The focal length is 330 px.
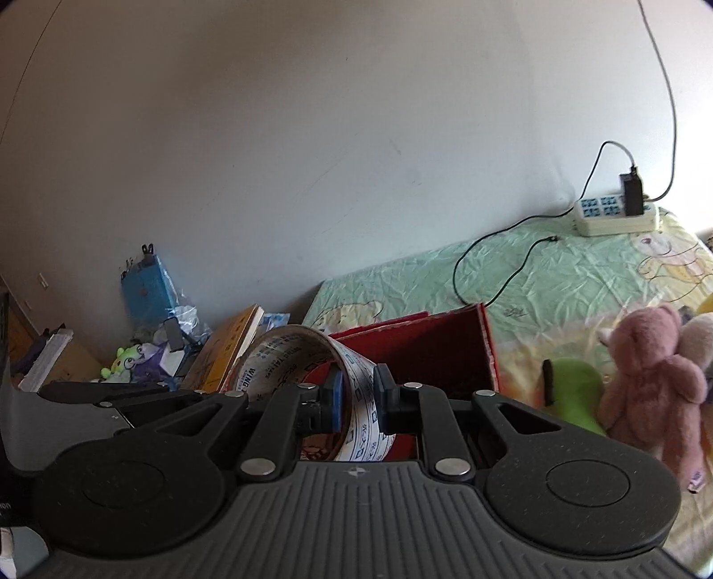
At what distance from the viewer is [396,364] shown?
1.156 ft

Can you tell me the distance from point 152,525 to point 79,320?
1.742 metres

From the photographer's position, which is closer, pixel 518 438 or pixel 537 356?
pixel 518 438

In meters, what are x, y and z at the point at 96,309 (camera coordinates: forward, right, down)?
(1.081, -1.110, 0.089)

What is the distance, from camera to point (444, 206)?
0.630 metres

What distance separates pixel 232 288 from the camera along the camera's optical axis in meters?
0.853

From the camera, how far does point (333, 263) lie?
0.754 metres

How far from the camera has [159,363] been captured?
0.744 m

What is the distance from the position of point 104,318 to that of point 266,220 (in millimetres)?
980

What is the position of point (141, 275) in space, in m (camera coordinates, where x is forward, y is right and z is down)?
(0.839, -0.645, -0.038)

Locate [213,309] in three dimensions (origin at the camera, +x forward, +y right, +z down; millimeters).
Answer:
(911, -427, 60)

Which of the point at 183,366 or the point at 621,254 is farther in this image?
the point at 183,366

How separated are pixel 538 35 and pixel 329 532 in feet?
2.235

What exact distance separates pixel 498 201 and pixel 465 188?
73 mm

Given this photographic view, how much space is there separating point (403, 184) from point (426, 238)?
12.5 cm

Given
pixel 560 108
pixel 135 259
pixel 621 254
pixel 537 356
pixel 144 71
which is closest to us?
pixel 537 356

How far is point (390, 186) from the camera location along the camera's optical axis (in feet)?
2.062

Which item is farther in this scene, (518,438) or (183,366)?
(183,366)

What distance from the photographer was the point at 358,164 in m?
0.613

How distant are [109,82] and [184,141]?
0.326 meters

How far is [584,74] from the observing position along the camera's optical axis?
41.0 cm

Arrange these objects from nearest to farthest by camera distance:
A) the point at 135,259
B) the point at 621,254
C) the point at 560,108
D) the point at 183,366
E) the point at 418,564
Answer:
the point at 418,564
the point at 621,254
the point at 560,108
the point at 183,366
the point at 135,259

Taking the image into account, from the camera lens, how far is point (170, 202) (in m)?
0.731
